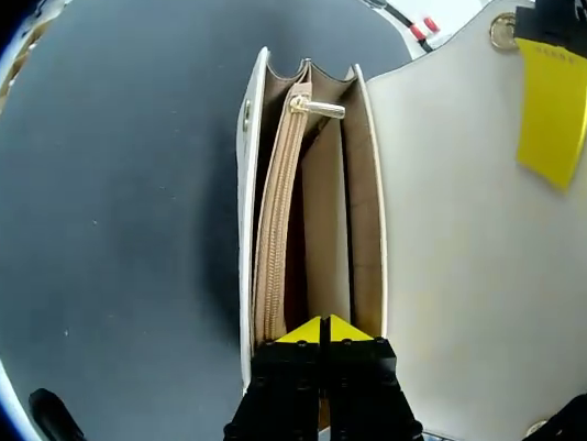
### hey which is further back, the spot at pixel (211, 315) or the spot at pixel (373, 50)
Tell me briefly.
The spot at pixel (373, 50) is more distant.

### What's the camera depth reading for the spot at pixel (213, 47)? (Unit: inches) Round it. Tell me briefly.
8 inches or so.

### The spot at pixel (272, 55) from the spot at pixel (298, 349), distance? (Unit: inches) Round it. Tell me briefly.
It's about 11 inches.

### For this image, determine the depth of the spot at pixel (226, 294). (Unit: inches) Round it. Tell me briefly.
Maybe 7 inches.

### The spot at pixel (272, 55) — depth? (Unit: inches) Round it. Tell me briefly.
That's 9 inches.

